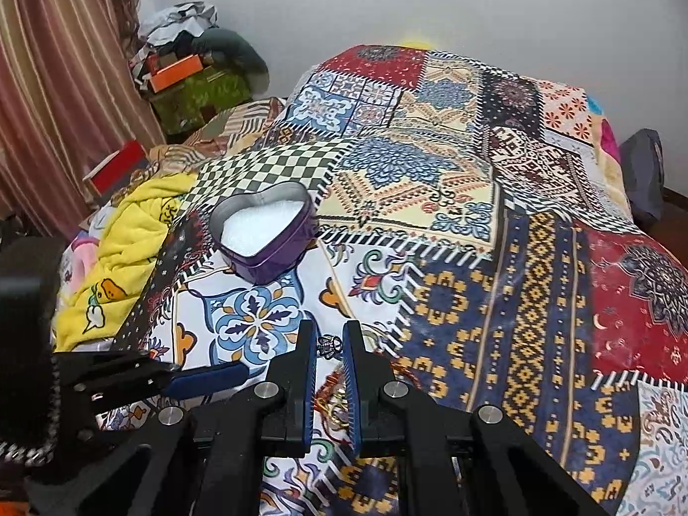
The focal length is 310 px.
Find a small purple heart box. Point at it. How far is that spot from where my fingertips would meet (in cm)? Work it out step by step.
Where the fingertips would meet: pixel (326, 340), depth ≈ 12.9 cm
Small purple heart box: pixel (260, 269), depth ≈ 24.3 cm
Ahead = object depth − fingertip depth = 24.3 − 12.9 = 11.4 cm
Right of the fingertips ≈ -5.2 cm
Down from the fingertips ≈ -2.6 cm
Total distance = √(ahead² + right² + down²) = √(11.4² + (-5.2)² + (-2.6)²) = 12.8 cm
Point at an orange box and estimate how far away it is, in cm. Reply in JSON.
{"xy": [188, 65], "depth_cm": 121.9}
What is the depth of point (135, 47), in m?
1.41
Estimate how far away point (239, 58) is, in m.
1.40
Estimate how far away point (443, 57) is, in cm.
60.3
